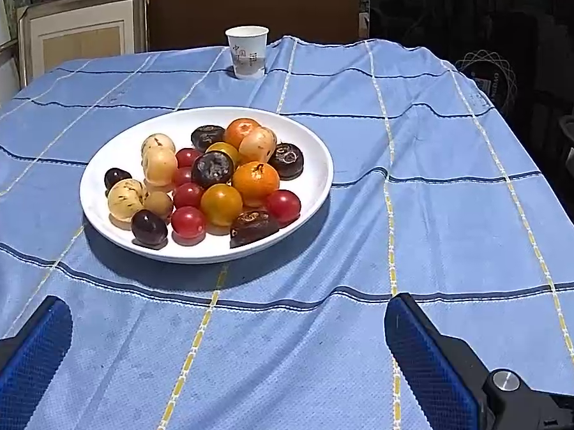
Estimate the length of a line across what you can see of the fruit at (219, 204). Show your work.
Physical span ≈ 3.7 cm
Edge pixels: (207, 220), (234, 188)
Apparent span = √((234 − 207)² + (220 − 188)²) = 42 px
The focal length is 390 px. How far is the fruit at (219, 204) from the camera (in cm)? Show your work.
Distance = focal length × physical span ÷ apparent span = 390 × 3.7 ÷ 42 = 34.4 cm
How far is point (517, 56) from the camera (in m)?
1.185
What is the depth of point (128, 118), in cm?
58.7
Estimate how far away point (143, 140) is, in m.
0.474
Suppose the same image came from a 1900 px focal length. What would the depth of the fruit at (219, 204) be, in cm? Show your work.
Distance = focal length × physical span ÷ apparent span = 1900 × 3.7 ÷ 42 = 167.4 cm
